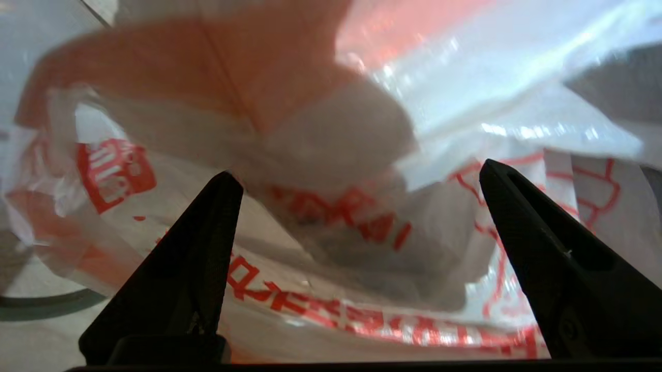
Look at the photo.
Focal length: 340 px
Question: Could you work out the distance between the point at (42, 277) and the point at (73, 309)?
A: 1.0 centimeters
B: 2.9 centimeters
C: 4.9 centimeters
D: 1.7 centimeters
Answer: C

Question: In terms of distance to the camera, which is greater: the point at (65, 354) or the point at (36, 57)?
A: the point at (36, 57)
B: the point at (65, 354)
Answer: B

Question: Compare the point at (65, 19) with the point at (38, 338): which one is closer to the camera?
A: the point at (65, 19)
B: the point at (38, 338)
Answer: A

Question: What's the distance between the point at (55, 19) and the point at (65, 354)?
A: 38.7 centimeters
B: 27.2 centimeters
Answer: A

Question: Is the point at (55, 19) farther from the camera than the point at (42, 277), or is it the other way around?
A: the point at (42, 277)
B: the point at (55, 19)
Answer: A

Question: Depth of the point at (73, 309) from the viewer?
A: 70.2 centimeters
B: 38.8 centimeters
Answer: B

Question: need distance the point at (38, 338) to the point at (36, 57)
A: 33.7 centimeters
B: 51.3 centimeters
Answer: A

